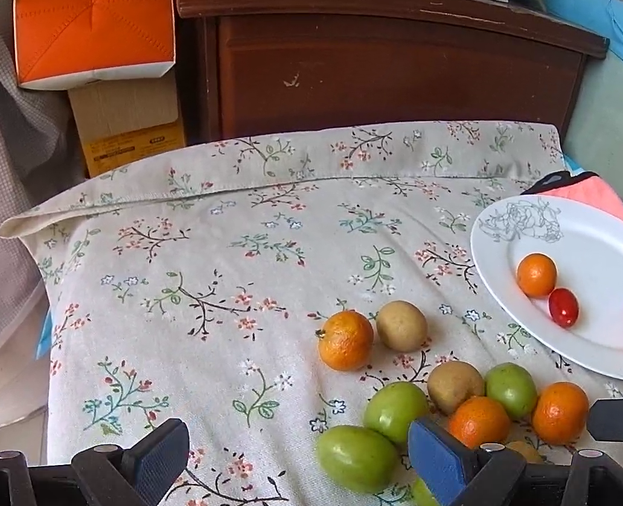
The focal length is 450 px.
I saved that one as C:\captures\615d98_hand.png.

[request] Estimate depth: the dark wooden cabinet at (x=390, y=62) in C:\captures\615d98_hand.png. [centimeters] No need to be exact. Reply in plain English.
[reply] Roughly 40 cm.
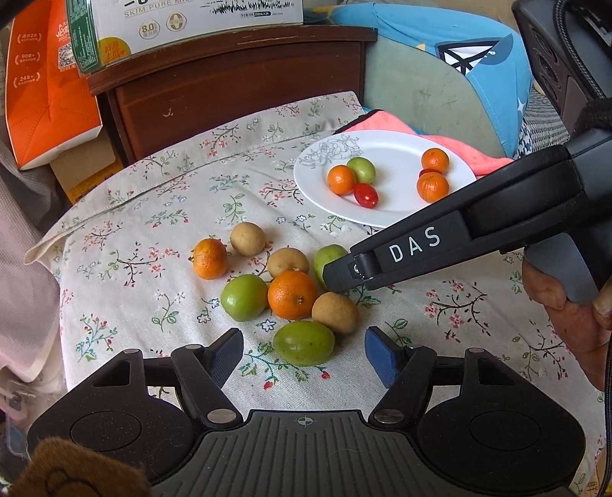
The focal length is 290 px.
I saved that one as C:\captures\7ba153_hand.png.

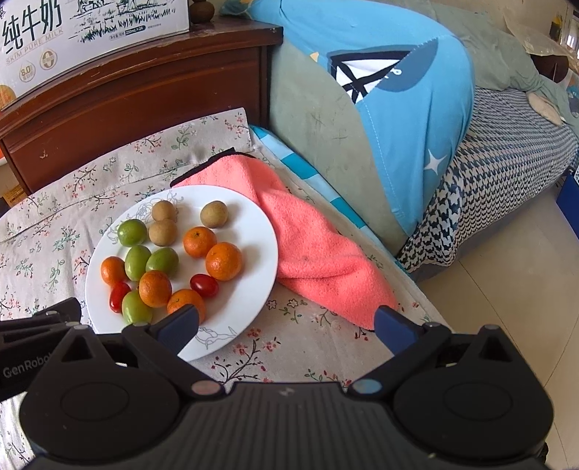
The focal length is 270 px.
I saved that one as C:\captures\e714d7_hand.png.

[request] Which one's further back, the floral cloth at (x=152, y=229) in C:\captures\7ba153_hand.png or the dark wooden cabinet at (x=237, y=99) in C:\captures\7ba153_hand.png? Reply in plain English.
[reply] The dark wooden cabinet is the more distant one.
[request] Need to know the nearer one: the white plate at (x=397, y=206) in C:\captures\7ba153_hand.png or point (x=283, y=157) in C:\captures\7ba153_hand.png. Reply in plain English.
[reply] The white plate at (x=397, y=206) in C:\captures\7ba153_hand.png is closer to the camera.
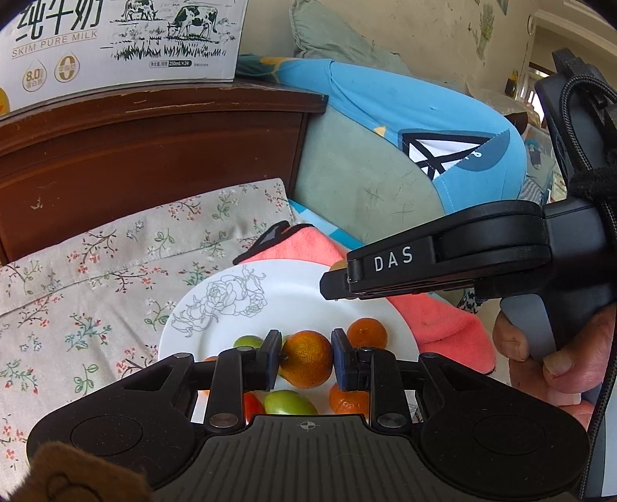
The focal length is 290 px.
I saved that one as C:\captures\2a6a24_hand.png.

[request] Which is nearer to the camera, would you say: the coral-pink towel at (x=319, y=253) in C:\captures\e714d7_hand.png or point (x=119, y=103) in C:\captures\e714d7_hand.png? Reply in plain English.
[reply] Should be the coral-pink towel at (x=319, y=253) in C:\captures\e714d7_hand.png.
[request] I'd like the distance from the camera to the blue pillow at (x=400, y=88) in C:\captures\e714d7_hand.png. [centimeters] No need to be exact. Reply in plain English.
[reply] 20 cm from the camera.
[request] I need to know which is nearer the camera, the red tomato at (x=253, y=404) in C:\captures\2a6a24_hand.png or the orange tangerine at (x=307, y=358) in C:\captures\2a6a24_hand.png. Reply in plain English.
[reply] The orange tangerine.
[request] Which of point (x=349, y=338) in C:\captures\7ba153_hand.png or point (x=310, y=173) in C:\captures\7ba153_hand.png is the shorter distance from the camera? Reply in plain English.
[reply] Point (x=349, y=338) in C:\captures\7ba153_hand.png is closer.
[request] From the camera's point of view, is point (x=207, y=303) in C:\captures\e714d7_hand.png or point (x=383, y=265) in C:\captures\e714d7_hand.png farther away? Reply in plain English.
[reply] Point (x=383, y=265) in C:\captures\e714d7_hand.png, it's more distant.
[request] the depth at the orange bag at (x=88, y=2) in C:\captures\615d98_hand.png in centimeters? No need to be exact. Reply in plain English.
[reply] I'd estimate 36 cm.
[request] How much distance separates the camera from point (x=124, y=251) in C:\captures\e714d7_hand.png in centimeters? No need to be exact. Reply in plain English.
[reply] Close to 26 cm.
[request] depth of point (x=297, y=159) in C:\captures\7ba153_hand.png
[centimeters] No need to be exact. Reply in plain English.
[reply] Roughly 34 cm from the viewpoint.
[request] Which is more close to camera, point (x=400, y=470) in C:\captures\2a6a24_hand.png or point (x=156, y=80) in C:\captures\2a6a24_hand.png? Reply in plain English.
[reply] Point (x=400, y=470) in C:\captures\2a6a24_hand.png is the nearer one.
